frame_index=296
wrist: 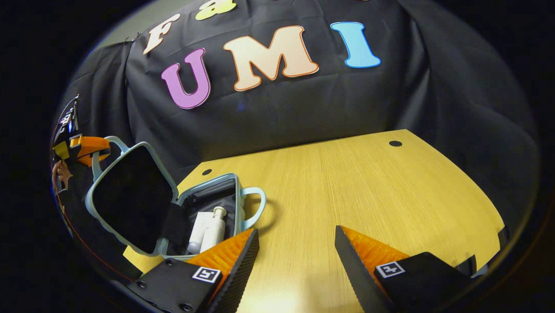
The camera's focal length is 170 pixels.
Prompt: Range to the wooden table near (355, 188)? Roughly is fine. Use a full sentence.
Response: In this image, the depth of the wooden table near (355, 188) is roughly 41 centimeters.

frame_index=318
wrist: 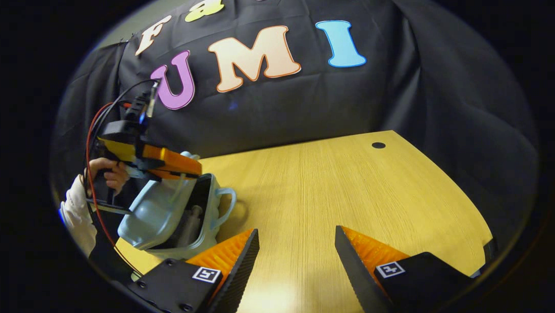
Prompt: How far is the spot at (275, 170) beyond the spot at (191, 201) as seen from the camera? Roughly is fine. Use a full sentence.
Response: Subtracting the depth of the spot at (191, 201) from that of the spot at (275, 170) gives 11 centimeters.

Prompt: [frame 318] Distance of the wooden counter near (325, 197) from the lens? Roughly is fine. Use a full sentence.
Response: The wooden counter near (325, 197) sits 40 centimeters from the camera.

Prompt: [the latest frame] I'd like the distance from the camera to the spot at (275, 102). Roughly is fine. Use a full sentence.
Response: Relative to the camera, the spot at (275, 102) sits at a depth of 67 centimeters.

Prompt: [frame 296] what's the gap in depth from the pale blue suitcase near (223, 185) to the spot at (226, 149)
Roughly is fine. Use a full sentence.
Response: The spot at (226, 149) sits deeper in the scene than the pale blue suitcase near (223, 185), by 31 centimeters.

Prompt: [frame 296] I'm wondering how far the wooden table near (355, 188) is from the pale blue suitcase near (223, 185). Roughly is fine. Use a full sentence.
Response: Taking depth into account, the pale blue suitcase near (223, 185) and the wooden table near (355, 188) are 42 centimeters apart.

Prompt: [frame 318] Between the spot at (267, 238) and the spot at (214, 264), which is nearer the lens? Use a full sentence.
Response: In the depth comparison of the spot at (214, 264) and the spot at (267, 238), the closer one is the spot at (214, 264).

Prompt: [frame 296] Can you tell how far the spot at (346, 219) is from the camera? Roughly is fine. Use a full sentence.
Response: As far as I can tell, the spot at (346, 219) is 32 centimeters from the camera.

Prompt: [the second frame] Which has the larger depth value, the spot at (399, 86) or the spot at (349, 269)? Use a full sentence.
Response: Of the spot at (399, 86) and the spot at (349, 269), the more distant from the viewpoint is the spot at (399, 86).

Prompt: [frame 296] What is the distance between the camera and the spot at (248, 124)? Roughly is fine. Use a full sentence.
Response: The range from the camera to the spot at (248, 124) is 74 centimeters.

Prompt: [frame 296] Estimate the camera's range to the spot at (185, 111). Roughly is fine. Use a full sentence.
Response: The scene depth at the spot at (185, 111) is 72 centimeters.

